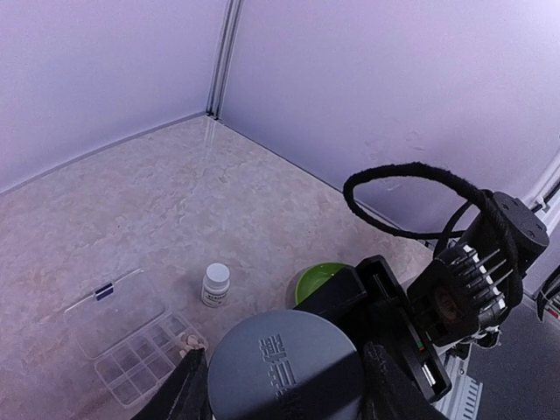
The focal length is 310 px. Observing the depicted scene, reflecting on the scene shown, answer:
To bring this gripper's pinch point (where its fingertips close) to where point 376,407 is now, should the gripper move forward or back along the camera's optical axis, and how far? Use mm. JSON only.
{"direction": "back", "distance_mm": 18}

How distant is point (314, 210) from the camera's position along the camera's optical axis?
0.600 metres

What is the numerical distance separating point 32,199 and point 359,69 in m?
0.696

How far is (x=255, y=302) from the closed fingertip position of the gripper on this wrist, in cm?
33.0

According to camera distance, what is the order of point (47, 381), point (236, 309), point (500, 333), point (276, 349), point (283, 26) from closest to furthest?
point (276, 349), point (47, 381), point (236, 309), point (500, 333), point (283, 26)

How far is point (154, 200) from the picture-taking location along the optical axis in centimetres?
50.7

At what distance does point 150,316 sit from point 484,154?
660 mm

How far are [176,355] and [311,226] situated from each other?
330 millimetres

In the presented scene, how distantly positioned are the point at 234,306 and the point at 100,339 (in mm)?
183

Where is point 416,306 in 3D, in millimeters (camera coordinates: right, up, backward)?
(64, -45, -132)

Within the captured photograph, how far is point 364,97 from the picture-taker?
2.078 feet

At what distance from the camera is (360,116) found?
2.162ft

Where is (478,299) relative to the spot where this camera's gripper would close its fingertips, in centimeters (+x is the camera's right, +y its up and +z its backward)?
(7.1, 1.8, 0.0)

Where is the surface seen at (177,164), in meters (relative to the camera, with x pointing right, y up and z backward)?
(-0.211, 0.094, -0.601)

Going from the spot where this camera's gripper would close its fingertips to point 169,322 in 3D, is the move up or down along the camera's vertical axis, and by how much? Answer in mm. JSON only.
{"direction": "down", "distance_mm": 89}

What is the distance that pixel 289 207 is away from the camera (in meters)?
0.586

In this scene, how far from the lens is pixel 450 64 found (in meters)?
0.497

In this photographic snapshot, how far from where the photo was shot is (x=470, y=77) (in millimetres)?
485

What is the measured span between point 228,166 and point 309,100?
25.7 cm

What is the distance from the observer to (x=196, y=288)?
40.4cm

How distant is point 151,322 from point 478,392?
0.492m

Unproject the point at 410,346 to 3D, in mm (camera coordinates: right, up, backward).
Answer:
(71, -74, -147)

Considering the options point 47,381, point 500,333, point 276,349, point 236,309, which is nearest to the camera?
point 276,349

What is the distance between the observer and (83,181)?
0.491 metres

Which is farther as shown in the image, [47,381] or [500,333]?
[500,333]

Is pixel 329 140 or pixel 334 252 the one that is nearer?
pixel 334 252
